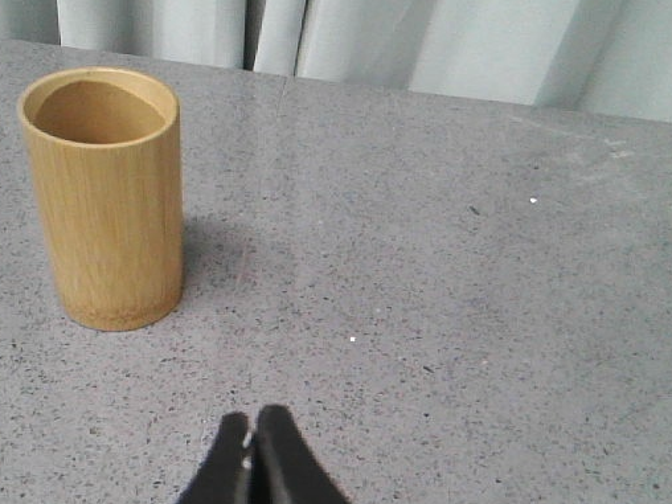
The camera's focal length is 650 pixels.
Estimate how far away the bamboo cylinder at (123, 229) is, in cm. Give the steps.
Real size ≈ 14.6 cm
Edge pixels: (89, 68), (144, 324)
Size in the image = √((144 − 89)² + (324 − 68)²) = 262 px
Distance from the camera = focal length × real size / size in the image = 650 × 14.6 / 262 = 36.2 cm
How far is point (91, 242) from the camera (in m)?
0.33
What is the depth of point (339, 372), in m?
0.38
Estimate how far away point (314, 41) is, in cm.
62.7
